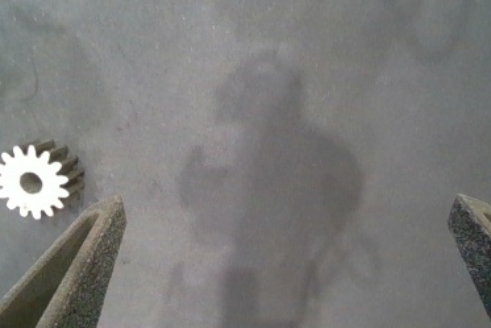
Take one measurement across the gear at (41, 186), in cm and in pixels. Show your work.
Actual size ≈ 4.9 cm
Opposite edges: (28, 143), (50, 215)
Size in the image = √((50 - 28)² + (215 - 143)²) = 75 px
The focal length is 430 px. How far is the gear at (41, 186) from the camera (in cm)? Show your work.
Distance from the camera = focal length × actual size / size in the image = 430 × 4.9 / 75 = 28.1 cm
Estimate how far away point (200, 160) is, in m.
0.307
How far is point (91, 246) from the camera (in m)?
0.100
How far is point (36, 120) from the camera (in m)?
0.299
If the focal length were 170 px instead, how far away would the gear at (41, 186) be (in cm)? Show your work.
Distance from the camera = focal length × actual size / size in the image = 170 × 4.9 / 75 = 11.1 cm
